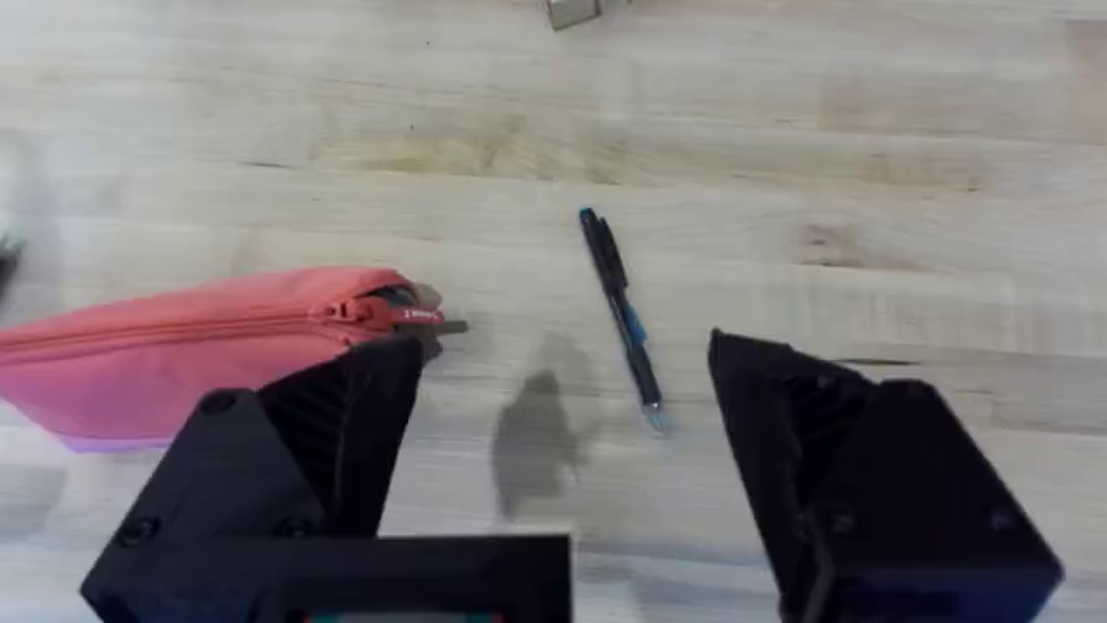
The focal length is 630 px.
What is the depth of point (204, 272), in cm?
40.9
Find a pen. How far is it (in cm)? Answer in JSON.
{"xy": [594, 225], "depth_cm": 39.4}
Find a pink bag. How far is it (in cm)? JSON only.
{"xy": [109, 369], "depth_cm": 30.9}
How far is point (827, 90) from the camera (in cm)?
41.7
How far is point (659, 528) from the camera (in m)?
0.364
